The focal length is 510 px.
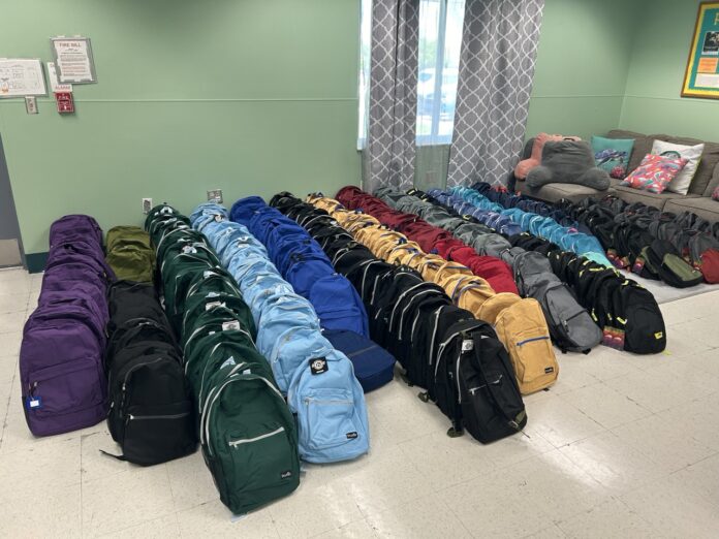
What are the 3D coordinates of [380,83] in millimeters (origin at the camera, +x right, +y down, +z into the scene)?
(190, -1673, 4617)

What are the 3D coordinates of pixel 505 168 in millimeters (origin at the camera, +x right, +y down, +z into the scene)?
(1553, -1070, 5469)

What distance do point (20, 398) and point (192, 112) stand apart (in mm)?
2482

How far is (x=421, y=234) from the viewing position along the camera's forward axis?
3.83 metres

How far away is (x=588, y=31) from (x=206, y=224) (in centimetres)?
452

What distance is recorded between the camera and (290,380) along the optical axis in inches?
89.4

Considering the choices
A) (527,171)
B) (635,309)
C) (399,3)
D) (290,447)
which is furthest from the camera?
(527,171)

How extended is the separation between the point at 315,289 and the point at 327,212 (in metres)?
1.57

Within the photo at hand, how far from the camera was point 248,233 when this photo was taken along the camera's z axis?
371 centimetres

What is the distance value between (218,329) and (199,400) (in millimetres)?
382

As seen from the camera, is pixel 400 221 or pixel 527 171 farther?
pixel 527 171

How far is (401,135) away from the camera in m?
4.89

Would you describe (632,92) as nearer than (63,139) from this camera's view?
No

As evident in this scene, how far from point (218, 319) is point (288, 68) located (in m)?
2.71

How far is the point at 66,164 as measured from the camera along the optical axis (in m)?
3.87

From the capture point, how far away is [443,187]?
5445 millimetres

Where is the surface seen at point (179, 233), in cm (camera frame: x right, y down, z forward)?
(-123, -24, 351)

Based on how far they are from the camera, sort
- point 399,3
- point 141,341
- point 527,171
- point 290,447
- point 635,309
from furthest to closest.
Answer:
point 527,171 → point 399,3 → point 635,309 → point 141,341 → point 290,447

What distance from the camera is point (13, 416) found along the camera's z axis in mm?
2436

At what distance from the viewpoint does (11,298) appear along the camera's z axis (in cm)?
359

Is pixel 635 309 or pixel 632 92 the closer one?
pixel 635 309

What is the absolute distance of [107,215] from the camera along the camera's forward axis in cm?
412

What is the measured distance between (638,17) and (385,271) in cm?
492
